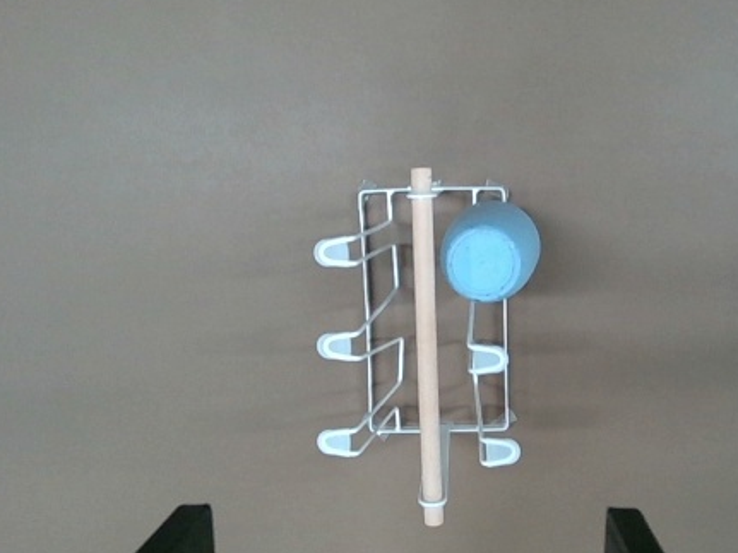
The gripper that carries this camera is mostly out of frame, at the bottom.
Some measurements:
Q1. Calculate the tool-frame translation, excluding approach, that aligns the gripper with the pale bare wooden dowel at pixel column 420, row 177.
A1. Aligning the claw with the pale bare wooden dowel at pixel column 420, row 177 in the gripper's frame takes 1.0 cm left and 11.6 cm up.

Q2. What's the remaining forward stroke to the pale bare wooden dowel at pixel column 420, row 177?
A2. To be level with the pale bare wooden dowel at pixel column 420, row 177, the gripper must still advance 27.8 cm.

